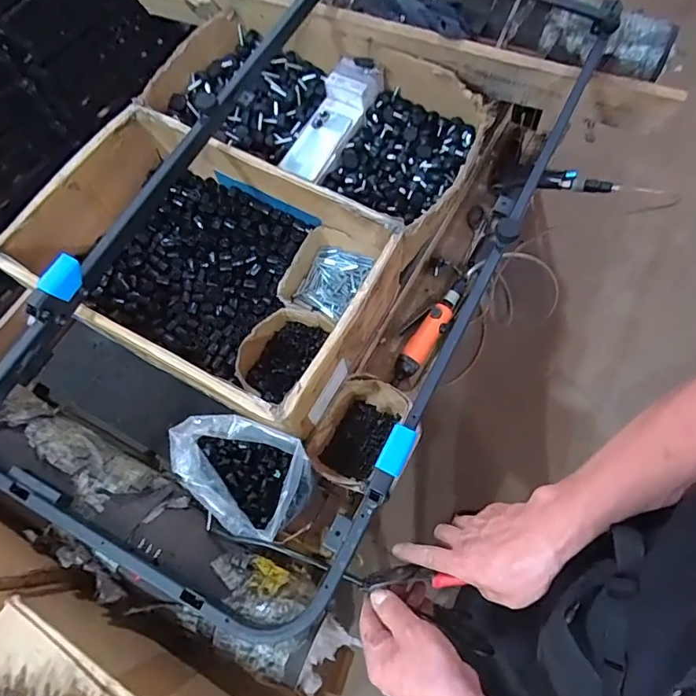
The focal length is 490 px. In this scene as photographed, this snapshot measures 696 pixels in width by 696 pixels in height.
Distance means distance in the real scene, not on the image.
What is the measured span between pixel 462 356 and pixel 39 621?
124.3 cm

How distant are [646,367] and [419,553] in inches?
58.63

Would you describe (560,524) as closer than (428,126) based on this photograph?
Yes

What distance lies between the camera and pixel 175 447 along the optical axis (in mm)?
648

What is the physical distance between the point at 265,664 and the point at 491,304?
118.8 cm

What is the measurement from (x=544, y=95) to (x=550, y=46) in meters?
0.08

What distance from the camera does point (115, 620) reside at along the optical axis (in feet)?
1.93

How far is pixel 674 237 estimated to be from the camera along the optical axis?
159.6cm

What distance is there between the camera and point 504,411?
1563 millimetres

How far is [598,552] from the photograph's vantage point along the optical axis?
0.44 m

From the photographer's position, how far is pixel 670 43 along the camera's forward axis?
2.574 ft

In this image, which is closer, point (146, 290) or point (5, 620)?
point (5, 620)

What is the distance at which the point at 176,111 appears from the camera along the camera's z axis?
0.96 metres

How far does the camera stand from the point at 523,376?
1.52 metres

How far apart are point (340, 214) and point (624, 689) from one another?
674 millimetres

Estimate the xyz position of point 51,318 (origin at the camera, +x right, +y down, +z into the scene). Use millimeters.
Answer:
(-376, -37, 647)

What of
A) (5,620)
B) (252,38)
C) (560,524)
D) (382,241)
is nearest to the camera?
(560,524)

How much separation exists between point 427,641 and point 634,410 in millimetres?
1389

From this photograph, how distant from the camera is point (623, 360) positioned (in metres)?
1.64

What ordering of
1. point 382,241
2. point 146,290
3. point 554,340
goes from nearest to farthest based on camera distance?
point 382,241 < point 146,290 < point 554,340

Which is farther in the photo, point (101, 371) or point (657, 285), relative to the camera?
point (657, 285)

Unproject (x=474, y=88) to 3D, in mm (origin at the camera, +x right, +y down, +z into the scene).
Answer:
(247, -502, 939)

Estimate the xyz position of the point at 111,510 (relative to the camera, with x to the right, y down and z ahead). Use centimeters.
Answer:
(-27.7, 19.1, 59.2)
